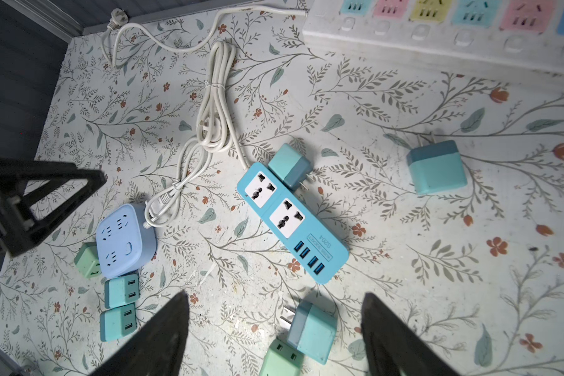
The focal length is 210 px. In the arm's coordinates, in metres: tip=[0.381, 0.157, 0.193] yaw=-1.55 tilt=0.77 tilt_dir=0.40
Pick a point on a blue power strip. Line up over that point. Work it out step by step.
Blue power strip: at (292, 221)
Where the gripper would land: (319, 263)
Error right in the picture: about -0.030 m
Error up in the picture: about 0.044 m
Picture right, in the arm's axes = (cos(yaw), sin(yaw)) = (cos(-1.55), sin(-1.55)) = (0.021, -1.000)
Picture up, in the arm's axes = (-sin(yaw), cos(yaw)) = (1.000, 0.021)
Move = error right * picture right + error up * picture up = -0.030 * (0.021, -1.000) + 0.044 * (1.000, 0.021) = (0.043, 0.031) m
Goal = tip + move = (0.381, 0.157) + (0.043, 0.031) = (0.424, 0.188) m
Distance to move = sqrt(0.043^2 + 0.031^2) = 0.053 m
Lined up before moving (within 0.02 m)? 0.053 >= 0.02, so no
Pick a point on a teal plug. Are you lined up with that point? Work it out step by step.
Teal plug: at (311, 329)
Where the gripper would land: (319, 263)
Error right in the picture: about -0.013 m
Error up in the picture: about -0.065 m
Picture right, in the arm's axes = (cos(yaw), sin(yaw)) = (cos(-1.55), sin(-1.55)) = (0.021, -1.000)
Picture up, in the arm's axes = (-sin(yaw), cos(yaw)) = (1.000, 0.021)
Move = error right * picture right + error up * picture up = -0.013 * (0.021, -1.000) + (-0.065) * (1.000, 0.021) = (-0.065, 0.012) m
Goal = tip + move = (0.381, 0.157) + (-0.065, 0.012) = (0.316, 0.169) m
Distance to move = sqrt((-0.065)^2 + 0.012^2) = 0.066 m
Lined up (within 0.02 m)? 0.066 >= 0.02, so no
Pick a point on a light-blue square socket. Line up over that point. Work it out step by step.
Light-blue square socket: at (124, 241)
Where the gripper would land: (319, 263)
Error right in the picture: about -0.310 m
Error up in the picture: about 0.021 m
Picture right, in the arm's axes = (cos(yaw), sin(yaw)) = (cos(-1.55), sin(-1.55)) = (0.021, -1.000)
Picture up, in the arm's axes = (-sin(yaw), cos(yaw)) = (1.000, 0.021)
Move = error right * picture right + error up * picture up = -0.310 * (0.021, -1.000) + 0.021 * (1.000, 0.021) = (0.014, 0.310) m
Goal = tip + move = (0.381, 0.157) + (0.014, 0.310) = (0.395, 0.467) m
Distance to move = sqrt(0.014^2 + 0.310^2) = 0.310 m
Lined up before moving (within 0.02 m)? 0.310 >= 0.02, so no
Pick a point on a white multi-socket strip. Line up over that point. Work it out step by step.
White multi-socket strip: at (441, 29)
Where the gripper would land: (319, 263)
Error right in the picture: about 0.146 m
Error up in the picture: about 0.232 m
Picture right, in the arm's axes = (cos(yaw), sin(yaw)) = (cos(-1.55), sin(-1.55)) = (0.021, -1.000)
Picture up, in the arm's axes = (-sin(yaw), cos(yaw)) = (1.000, 0.021)
Move = error right * picture right + error up * picture up = 0.146 * (0.021, -1.000) + 0.232 * (1.000, 0.021) = (0.235, -0.141) m
Goal = tip + move = (0.381, 0.157) + (0.235, -0.141) = (0.616, 0.016) m
Distance to move = sqrt(0.235^2 + (-0.141)^2) = 0.274 m
Lined up before moving (within 0.02 m)? 0.274 >= 0.02, so no
